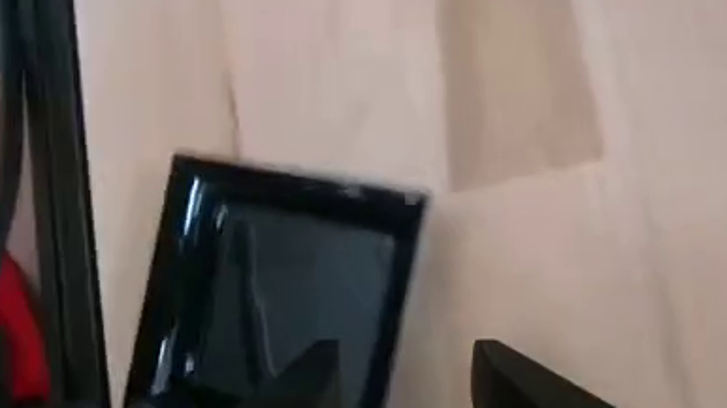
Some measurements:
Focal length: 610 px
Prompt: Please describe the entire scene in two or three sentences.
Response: A shiny black, square-cornered dish rests on a light wooden surface made of joined planks. Along the left side there is a dark, straight-edged object with something bright red beside it. Two dark gripper tips are visible at the bottom, and the image is somewhat blurred.

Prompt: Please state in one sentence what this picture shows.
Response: The picture shows a glossy black square dish on a pale wooden surface, with the dark tips of a gripper at the lower edge.

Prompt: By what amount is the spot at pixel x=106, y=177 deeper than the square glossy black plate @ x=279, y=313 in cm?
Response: 3.1

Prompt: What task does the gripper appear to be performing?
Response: Possibly reaching for or placing a dish

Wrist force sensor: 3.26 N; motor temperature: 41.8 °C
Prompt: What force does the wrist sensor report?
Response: 3.26 N

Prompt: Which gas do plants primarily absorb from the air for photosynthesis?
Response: Plants primarily absorb carbon dioxide for photosynthesis.

